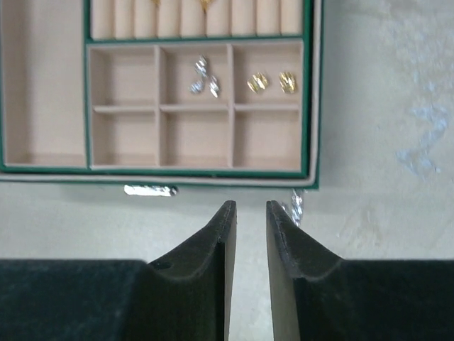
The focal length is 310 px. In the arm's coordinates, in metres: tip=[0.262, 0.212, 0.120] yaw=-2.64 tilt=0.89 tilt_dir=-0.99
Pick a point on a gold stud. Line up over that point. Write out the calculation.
Gold stud: pixel (286, 77)
Spot straight below the gripper: (265, 192)
Error right in the image ≈ 0.018 m
Error up in the image ≈ 0.080 m
Image right, in the arm's axes = (cos(yaw), sin(yaw)) = (cos(-2.64), sin(-2.64)) = (-0.877, -0.481)
Image up, in the arm's axes = (-sin(yaw), cos(yaw)) = (0.481, -0.877)
Move = error right × image right + error up × image up = 0.018 × (-0.877, -0.481) + 0.080 × (0.481, -0.877) = (0.023, -0.079) m
New position = tip + move = (0.262, 0.212) + (0.023, -0.079) = (0.285, 0.133) m
Length of the move = √(0.023² + (-0.079)²) = 0.082 m
Lined up already (within 0.02 m)? 0.082 ≥ 0.02, so no
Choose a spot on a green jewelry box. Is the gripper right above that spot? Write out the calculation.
Green jewelry box: pixel (101, 118)
Spot straight below the gripper: (265, 192)
Error right in the image ≈ -0.111 m
Error up in the image ≈ 0.054 m
Image right, in the arm's axes = (cos(yaw), sin(yaw)) = (cos(-2.64), sin(-2.64)) = (-0.877, -0.481)
Image up, in the arm's axes = (-sin(yaw), cos(yaw)) = (0.481, -0.877)
Move = error right × image right + error up × image up = -0.111 × (-0.877, -0.481) + 0.054 × (0.481, -0.877) = (0.123, 0.006) m
New position = tip + move = (0.262, 0.212) + (0.123, 0.006) = (0.385, 0.218) m
Length of the move = √(0.123² + 0.006²) = 0.123 m
Lined up (within 0.02 m)? 0.123 ≥ 0.02, so no
